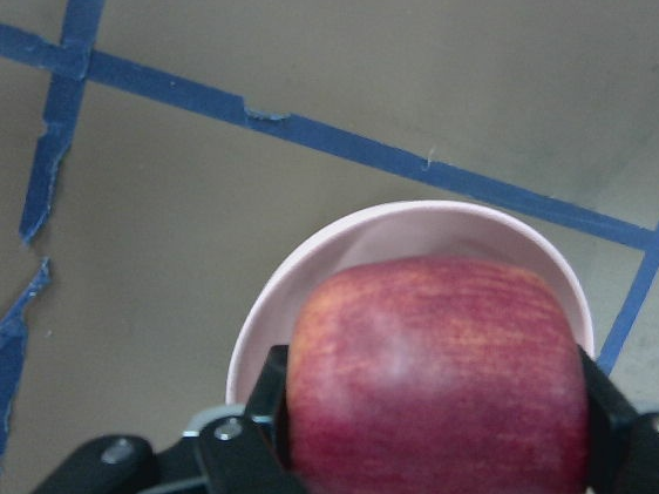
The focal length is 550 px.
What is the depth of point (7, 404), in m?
0.198
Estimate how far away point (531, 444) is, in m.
0.112
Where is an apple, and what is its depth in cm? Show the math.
Pixel: (436, 393)
Opposite edges: (287, 389), (584, 389)
Apparent span = 584 - 287 = 297 px
Actual span ≈ 6.5 cm
Depth = focal length × actual span / apparent span = 550 × 6.5 / 297 = 12.0 cm
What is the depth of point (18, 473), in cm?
20.6
